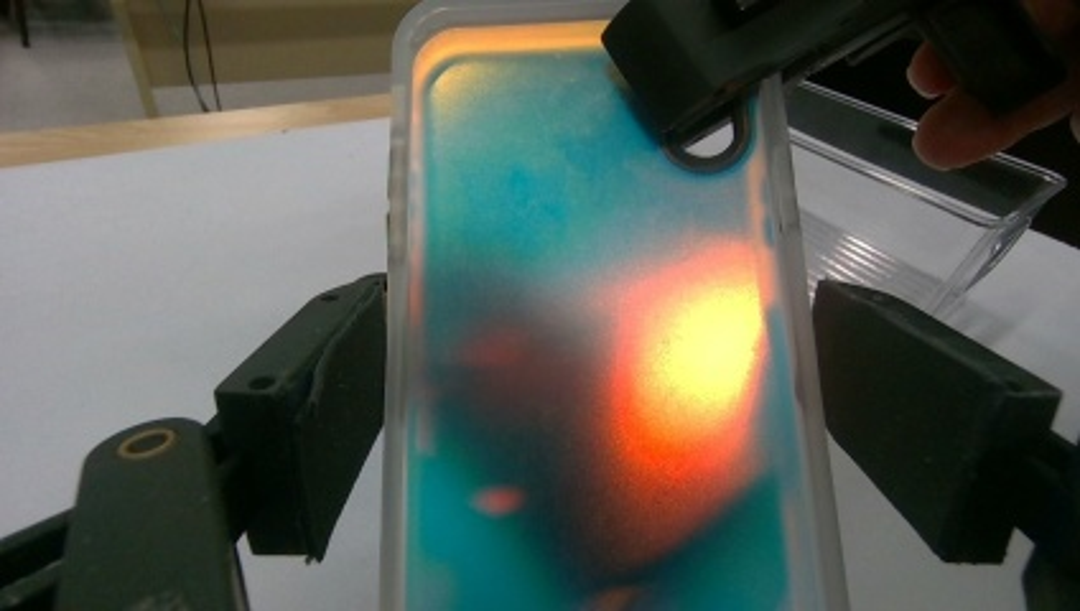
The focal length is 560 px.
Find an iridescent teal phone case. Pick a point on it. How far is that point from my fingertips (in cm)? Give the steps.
Where the fingertips would meet: at (589, 315), depth ≈ 11.2 cm
Iridescent teal phone case: at (610, 477), depth ≈ 8.2 cm
Forward = object depth - fingertip depth = 8.2 - 11.2 = -3.0 cm
Right of the fingertips ≈ 0.0 cm
Down from the fingertips ≈ 2.3 cm
Total distance = sqrt(forward^2 + right^2 + down^2) = sqrt((-3.0)^2 + 0.0^2 + 2.3^2) = 3.8 cm
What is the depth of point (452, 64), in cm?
9.9
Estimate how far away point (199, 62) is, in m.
1.216
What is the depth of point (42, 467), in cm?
16.4
